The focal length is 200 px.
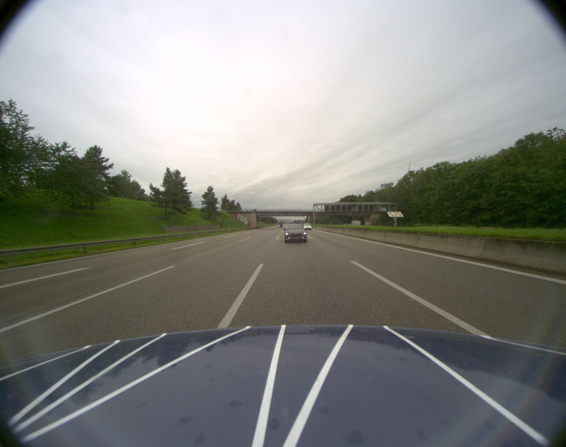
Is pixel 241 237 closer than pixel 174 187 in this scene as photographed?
Yes

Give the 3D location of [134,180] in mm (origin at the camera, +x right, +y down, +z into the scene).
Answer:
(-50477, -15299, 66982)

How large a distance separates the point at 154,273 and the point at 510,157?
198 ft

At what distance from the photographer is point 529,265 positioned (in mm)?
5633

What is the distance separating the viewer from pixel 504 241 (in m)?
6.51

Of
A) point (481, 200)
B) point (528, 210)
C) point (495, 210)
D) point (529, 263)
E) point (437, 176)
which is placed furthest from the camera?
point (437, 176)

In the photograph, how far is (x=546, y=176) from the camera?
88.2 ft

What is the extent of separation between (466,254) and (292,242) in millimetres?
11347

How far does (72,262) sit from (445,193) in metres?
59.5

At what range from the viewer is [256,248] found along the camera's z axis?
13.6m

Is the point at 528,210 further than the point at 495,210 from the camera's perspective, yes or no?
No

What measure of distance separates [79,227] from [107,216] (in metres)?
6.95

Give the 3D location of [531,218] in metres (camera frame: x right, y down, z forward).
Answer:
(37.54, -1.13, 30.12)

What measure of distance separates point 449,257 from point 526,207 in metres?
40.9

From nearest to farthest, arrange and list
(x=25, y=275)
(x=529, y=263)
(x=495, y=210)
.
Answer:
1. (x=529, y=263)
2. (x=25, y=275)
3. (x=495, y=210)

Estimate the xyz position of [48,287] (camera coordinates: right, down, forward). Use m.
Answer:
(-6.99, 1.85, 5.91)

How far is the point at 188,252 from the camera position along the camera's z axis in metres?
13.2

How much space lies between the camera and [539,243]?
5.65 m

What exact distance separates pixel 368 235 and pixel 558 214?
32584 mm

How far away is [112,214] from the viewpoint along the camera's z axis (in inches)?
1216

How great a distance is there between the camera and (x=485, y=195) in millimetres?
34795

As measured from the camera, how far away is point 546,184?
27164mm

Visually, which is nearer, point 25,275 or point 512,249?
point 512,249
